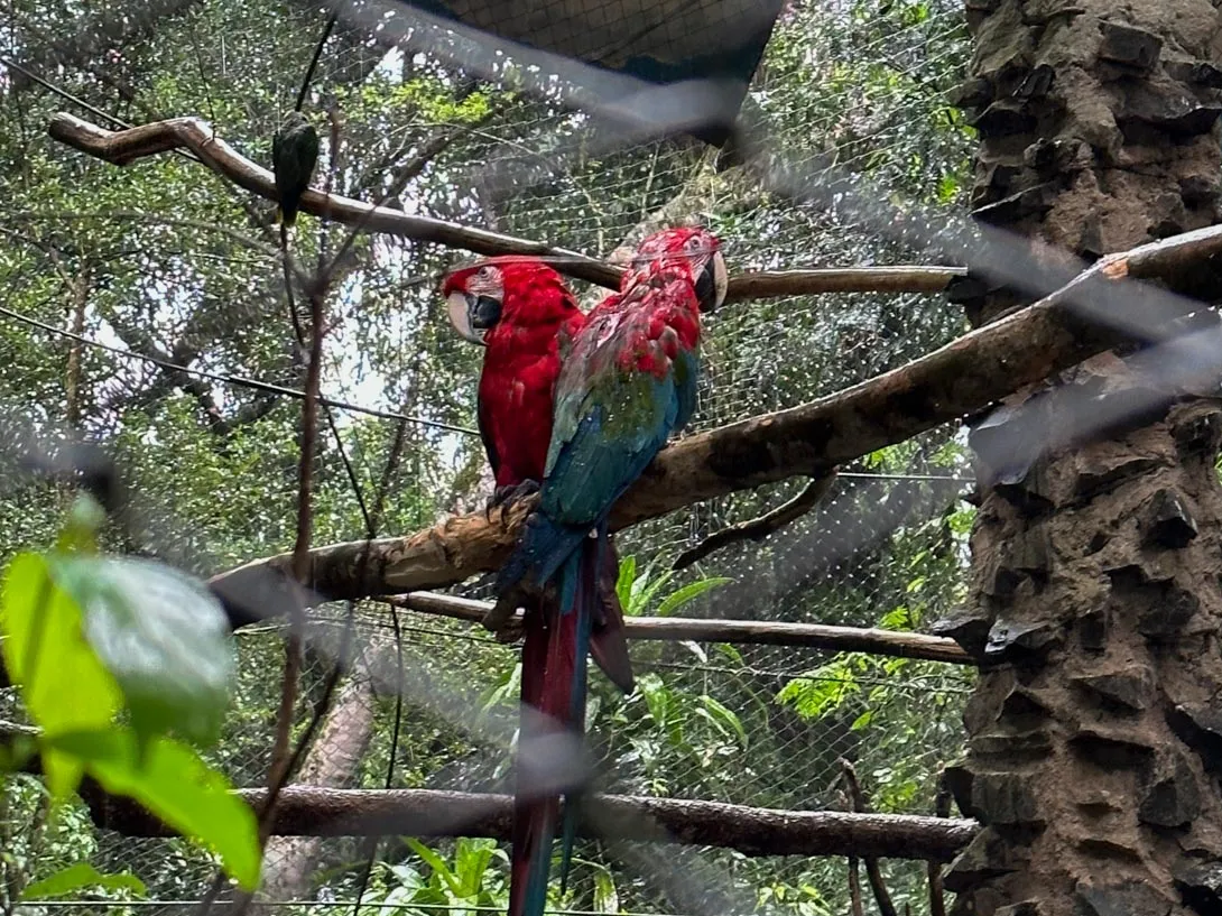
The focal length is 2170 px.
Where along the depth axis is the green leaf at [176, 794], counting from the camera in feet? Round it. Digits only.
3
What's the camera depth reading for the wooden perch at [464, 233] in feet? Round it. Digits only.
8
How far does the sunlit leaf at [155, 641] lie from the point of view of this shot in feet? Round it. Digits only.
3
